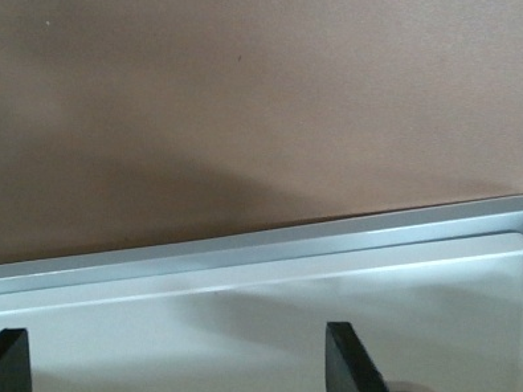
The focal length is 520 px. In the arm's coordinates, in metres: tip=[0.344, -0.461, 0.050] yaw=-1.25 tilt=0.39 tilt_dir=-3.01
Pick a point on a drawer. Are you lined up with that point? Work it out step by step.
Drawer: pixel (223, 264)
Going straight down, the gripper lands at: (193, 262)
Gap right in the picture ≈ 0.011 m
Gap up in the picture ≈ -0.002 m
Picture right, in the arm's axes = (cos(yaw), sin(yaw)) = (cos(-1.25), sin(-1.25)) = (0.315, -0.949)
Picture up, in the arm's axes = (-sin(yaw), cos(yaw)) = (0.949, 0.315)
Move = gap right · picture right + gap up · picture up = 0.011 · (0.315, -0.949) + (-0.002) · (0.949, 0.315) = (0.002, -0.011) m
Goal = tip + move = (0.344, -0.461) + (0.002, -0.011) = (0.346, -0.472) m
Distance to move = √(0.002² + (-0.011)²) = 0.011 m
Lined up (within 0.02 m)? 0.011 < 0.02, so yes
